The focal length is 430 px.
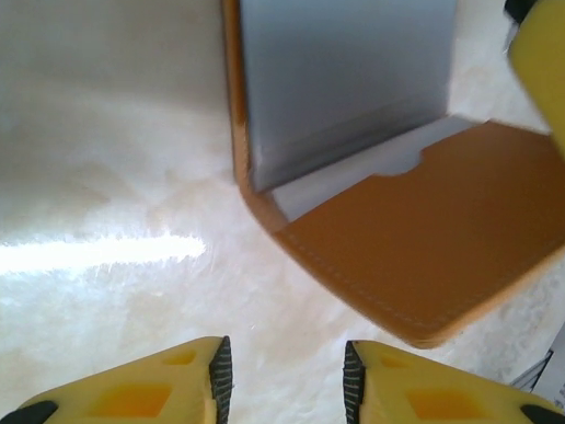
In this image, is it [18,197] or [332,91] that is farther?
[332,91]

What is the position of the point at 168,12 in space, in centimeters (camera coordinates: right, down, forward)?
(-2.7, -4.8, 10.2)

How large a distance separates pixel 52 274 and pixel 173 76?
2.37 inches

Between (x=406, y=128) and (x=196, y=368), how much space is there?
137 mm

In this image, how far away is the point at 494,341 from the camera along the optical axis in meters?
0.434

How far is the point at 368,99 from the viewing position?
6.13 inches

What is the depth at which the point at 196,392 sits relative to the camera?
2.67 inches

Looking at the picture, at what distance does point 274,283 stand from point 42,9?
0.119 meters

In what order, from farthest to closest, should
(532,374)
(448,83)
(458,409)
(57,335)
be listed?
(532,374) > (448,83) > (57,335) > (458,409)

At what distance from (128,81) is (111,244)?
0.045 m

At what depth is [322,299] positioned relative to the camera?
198 millimetres

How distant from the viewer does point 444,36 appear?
0.169 m

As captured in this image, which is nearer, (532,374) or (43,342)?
(43,342)

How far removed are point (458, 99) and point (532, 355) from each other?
21.74 inches

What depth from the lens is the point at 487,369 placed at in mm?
470

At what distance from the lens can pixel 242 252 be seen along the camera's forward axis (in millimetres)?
153

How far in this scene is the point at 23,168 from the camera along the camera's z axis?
0.097 meters

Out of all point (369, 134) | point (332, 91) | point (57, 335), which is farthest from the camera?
point (369, 134)

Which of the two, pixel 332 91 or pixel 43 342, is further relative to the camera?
pixel 332 91

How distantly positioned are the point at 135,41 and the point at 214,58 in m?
0.022

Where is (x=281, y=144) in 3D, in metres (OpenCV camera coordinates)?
(0.000, -0.022, 0.140)

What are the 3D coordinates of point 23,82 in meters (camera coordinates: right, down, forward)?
(-0.055, -0.027, 0.090)

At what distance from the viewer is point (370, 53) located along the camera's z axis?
0.482ft
